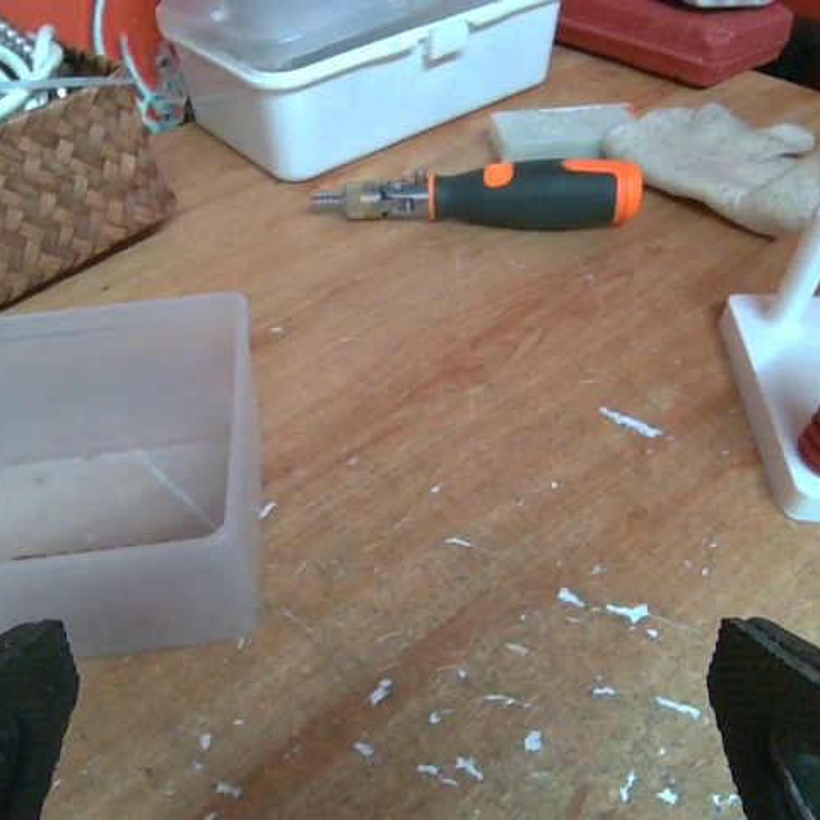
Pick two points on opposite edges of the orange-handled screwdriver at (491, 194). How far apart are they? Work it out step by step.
True size ~ 18.8 cm
Edge pixels: (313, 194), (641, 194)
Size in the image = 641 - 313 = 328 px
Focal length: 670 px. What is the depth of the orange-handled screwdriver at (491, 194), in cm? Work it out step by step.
Distance from the camera = focal length * true size / size in the image = 670 * 18.8 / 328 = 38.4 cm
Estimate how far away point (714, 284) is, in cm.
34.8
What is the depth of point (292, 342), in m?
0.332
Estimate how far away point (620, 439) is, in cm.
28.0
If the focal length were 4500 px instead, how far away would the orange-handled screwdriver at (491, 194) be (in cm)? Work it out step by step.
Distance from the camera = focal length * true size / size in the image = 4500 * 18.8 / 328 = 257.9 cm
